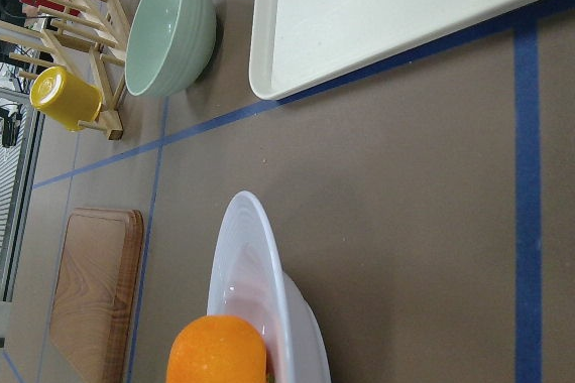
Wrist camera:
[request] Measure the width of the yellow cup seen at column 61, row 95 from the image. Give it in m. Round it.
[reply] 0.06m.
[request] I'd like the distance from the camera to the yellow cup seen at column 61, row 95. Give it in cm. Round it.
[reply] 62cm.
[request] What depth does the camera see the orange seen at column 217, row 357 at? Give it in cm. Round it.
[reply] 25cm.
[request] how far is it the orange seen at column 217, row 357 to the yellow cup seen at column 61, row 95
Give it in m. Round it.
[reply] 0.48m.
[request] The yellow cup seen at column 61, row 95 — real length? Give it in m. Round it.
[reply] 0.09m.
